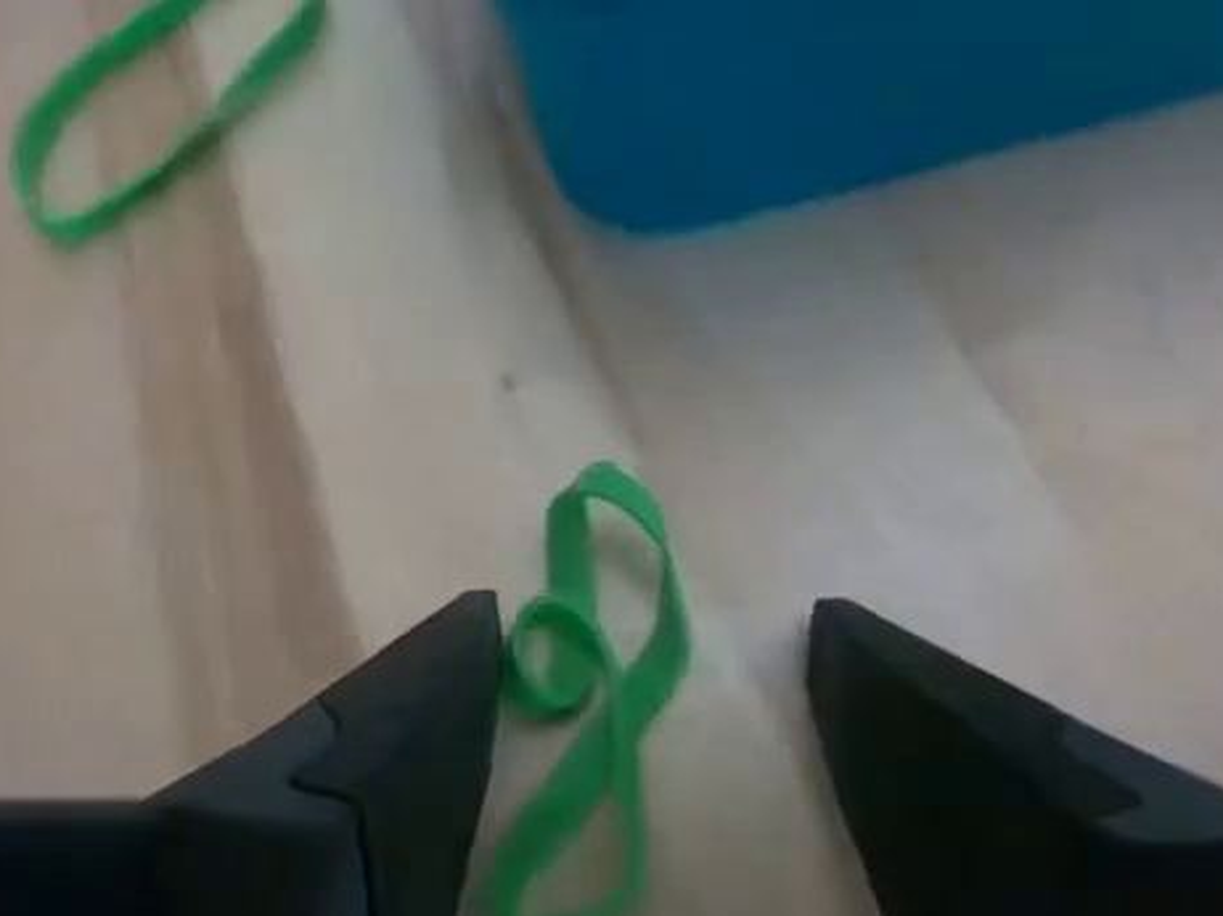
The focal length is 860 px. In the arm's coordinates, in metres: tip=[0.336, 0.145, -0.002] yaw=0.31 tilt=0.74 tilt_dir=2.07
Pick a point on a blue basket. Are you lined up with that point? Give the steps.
Blue basket: at (724, 107)
Where the gripper would land if lowered vertically: (669, 633)
Error right in the picture ≈ 0.011 m
Error up in the picture ≈ 0.061 m
Picture right, in the arm's axes = (cos(yaw), sin(yaw)) = (cos(0.31), sin(0.31)) = (0.952, 0.305)
Picture up, in the arm's axes = (-sin(yaw), cos(yaw)) = (-0.305, 0.952)
Move = error right × picture right + error up × picture up = 0.011 × (0.952, 0.305) + 0.061 × (-0.305, 0.952) = (-0.008, 0.061) m
New position = tip + move = (0.336, 0.145) + (-0.008, 0.061) = (0.328, 0.206) m
Length of the move = √((-0.008)² + 0.061²) = 0.062 m
Lined up (within 0.02 m)? 0.062 ≥ 0.02, so no
